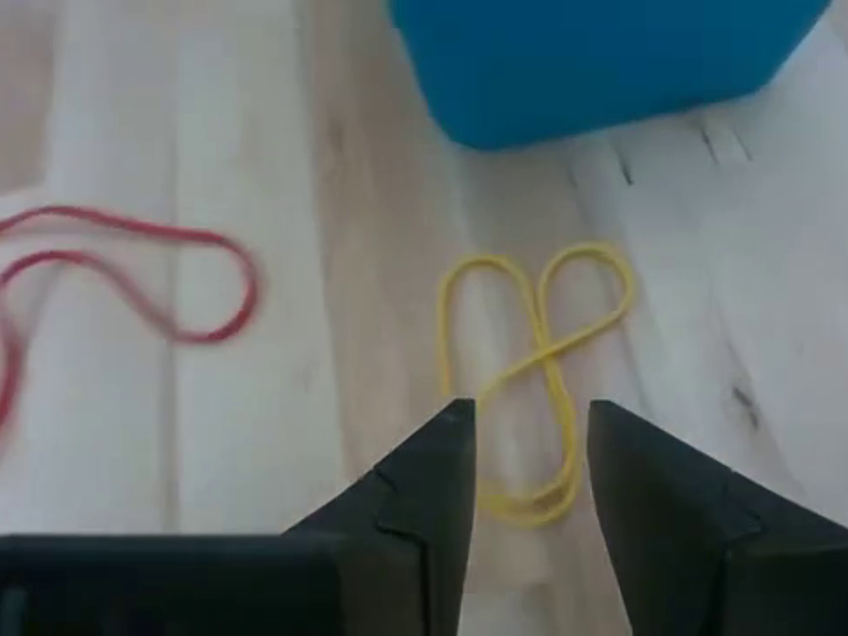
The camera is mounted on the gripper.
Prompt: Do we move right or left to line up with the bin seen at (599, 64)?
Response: right

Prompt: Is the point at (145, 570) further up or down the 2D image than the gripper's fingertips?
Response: down

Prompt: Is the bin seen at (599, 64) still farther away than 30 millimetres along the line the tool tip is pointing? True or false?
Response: true

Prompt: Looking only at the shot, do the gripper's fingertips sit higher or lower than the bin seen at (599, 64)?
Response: lower

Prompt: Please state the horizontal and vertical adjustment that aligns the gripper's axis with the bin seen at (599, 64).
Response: right: 21 millimetres, up: 66 millimetres

